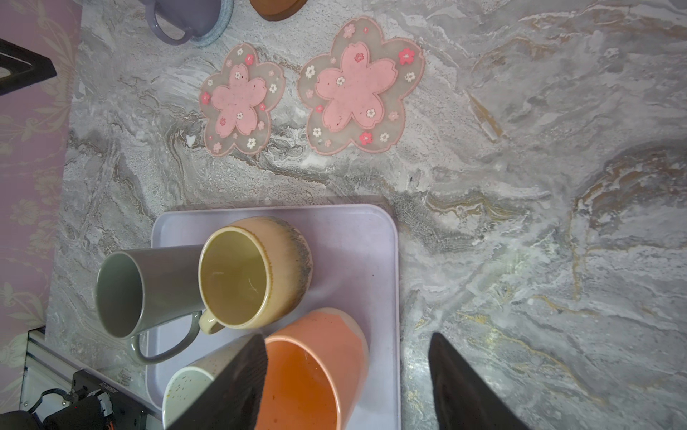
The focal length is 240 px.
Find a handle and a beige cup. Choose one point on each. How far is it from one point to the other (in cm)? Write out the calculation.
Handle: at (146, 360), depth ≈ 25.1 cm
Beige cup: at (270, 267), depth ≈ 20.7 cm
Offset across the image ≈ 17.4 cm
Depth offset = 25.1 - 20.7 = 4.4 cm
Straight-line distance = √(offset across the image² + depth offset²) = √(17.4² + 4.4²) = 17.9 cm
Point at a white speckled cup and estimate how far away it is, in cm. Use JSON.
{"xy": [187, 384], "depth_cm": 24.8}
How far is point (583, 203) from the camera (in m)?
0.204
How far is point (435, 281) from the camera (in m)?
0.242
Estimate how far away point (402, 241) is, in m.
0.256
